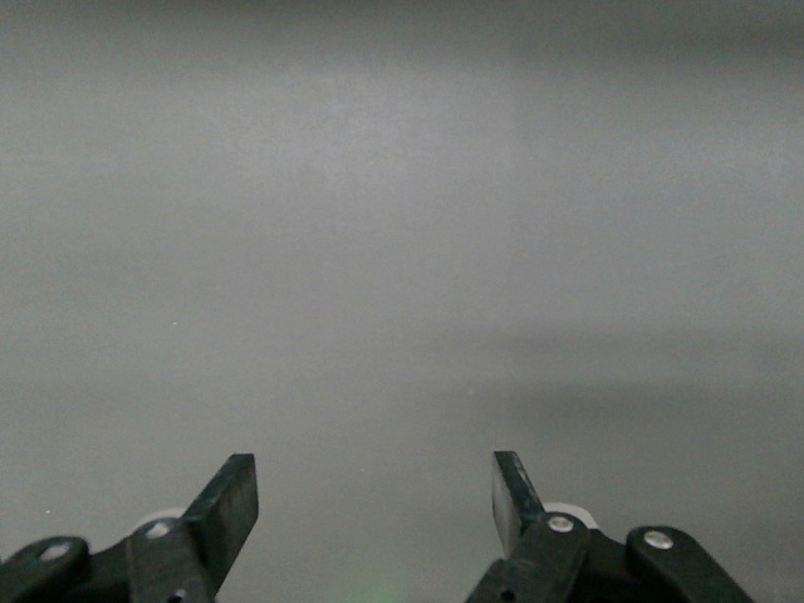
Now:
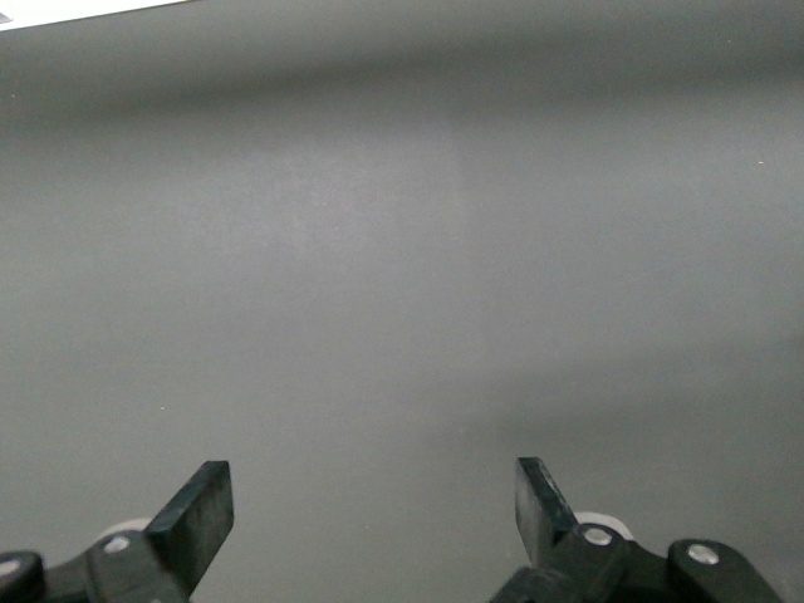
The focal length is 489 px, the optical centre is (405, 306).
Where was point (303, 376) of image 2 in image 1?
[318, 312]
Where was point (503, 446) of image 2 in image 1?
[511, 413]
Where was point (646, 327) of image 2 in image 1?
[685, 314]
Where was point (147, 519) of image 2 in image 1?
[152, 427]
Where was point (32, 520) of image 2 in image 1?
[45, 410]
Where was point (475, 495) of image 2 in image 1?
[474, 456]
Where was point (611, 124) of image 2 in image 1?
[693, 84]
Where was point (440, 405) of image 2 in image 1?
[453, 362]
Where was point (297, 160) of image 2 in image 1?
[339, 80]
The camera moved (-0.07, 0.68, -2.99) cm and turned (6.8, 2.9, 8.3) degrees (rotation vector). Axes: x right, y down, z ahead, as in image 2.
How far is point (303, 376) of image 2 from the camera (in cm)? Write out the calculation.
Same point in image 1: (318, 312)
Lens distortion: small
Without the rotation = (318, 312) rotated by (-6.8, -2.9, -8.3) degrees = (297, 385)
Parallax in y = 385 - 376 = 9 px, too small to triangulate
Depth by eye ≈ 64.0 cm
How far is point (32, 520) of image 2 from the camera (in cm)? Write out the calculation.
Same point in image 1: (45, 410)
Lens distortion: small
Without the rotation = (45, 410) rotated by (-6.8, -2.9, -8.3) degrees = (14, 536)
Parallax in x = 14 - 32 = -18 px
Pixels from centre = 14 - 405 = -391 px
Depth = (focal length * move right - pixels from centre * move ahead) / parallax = (489 * (-0.07) - (-391) * (-2.99)) / (-18) = (-34.23 - 1169.09) / (-18) = -1203.32 / (-18) = 66.9 cm
